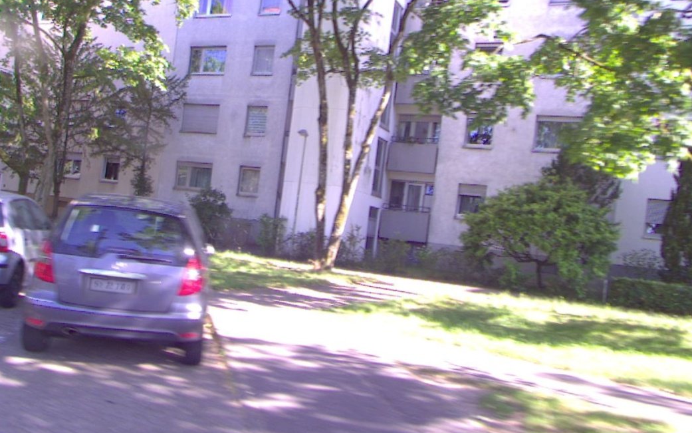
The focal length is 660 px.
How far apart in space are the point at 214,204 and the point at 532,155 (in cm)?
1241

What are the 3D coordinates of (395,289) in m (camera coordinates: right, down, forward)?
(1.25, 1.77, 16.56)

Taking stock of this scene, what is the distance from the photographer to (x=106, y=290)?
594 cm

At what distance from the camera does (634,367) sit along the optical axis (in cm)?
905

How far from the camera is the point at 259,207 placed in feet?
99.1

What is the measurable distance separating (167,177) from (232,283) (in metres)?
20.7

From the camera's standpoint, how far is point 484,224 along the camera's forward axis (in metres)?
21.2

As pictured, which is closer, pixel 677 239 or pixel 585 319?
pixel 585 319

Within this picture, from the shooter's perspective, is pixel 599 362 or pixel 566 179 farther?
pixel 566 179

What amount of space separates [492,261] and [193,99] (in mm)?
16739

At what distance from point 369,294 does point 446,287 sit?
4817mm

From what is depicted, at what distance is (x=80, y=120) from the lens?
2997 cm

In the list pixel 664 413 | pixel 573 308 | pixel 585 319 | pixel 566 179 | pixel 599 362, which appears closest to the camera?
pixel 664 413

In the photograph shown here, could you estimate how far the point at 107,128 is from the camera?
30.6 m

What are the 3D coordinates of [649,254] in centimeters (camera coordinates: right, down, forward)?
(1073, 132, 2390)

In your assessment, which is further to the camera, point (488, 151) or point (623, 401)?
point (488, 151)

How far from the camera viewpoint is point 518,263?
1010 inches

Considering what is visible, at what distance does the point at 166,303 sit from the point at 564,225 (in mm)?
17051

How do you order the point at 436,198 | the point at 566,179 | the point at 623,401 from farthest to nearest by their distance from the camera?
the point at 436,198, the point at 566,179, the point at 623,401

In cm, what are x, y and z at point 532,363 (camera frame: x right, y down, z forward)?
(251, 190, 891)

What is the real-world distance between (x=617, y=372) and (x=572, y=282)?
11.9 m

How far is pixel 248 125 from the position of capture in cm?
3100

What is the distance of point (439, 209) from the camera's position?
27.0 metres
